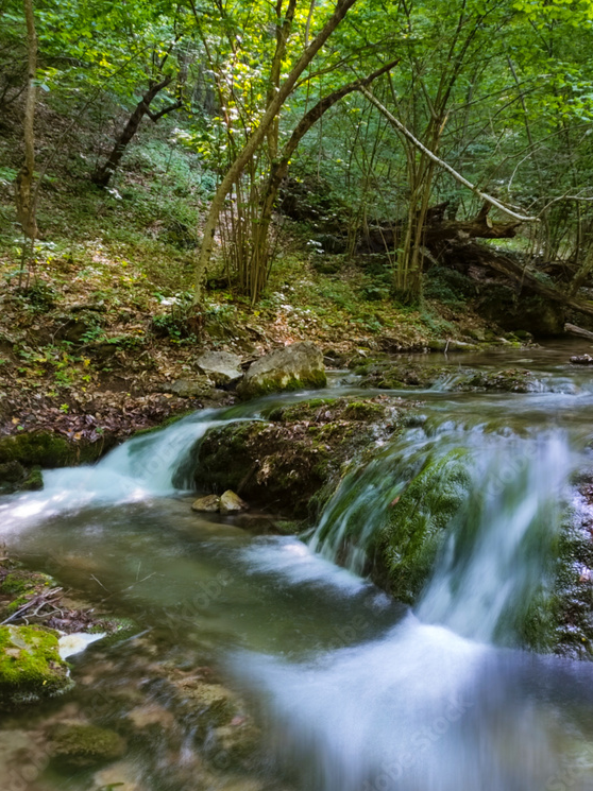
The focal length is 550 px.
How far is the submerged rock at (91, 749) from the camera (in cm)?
258.8
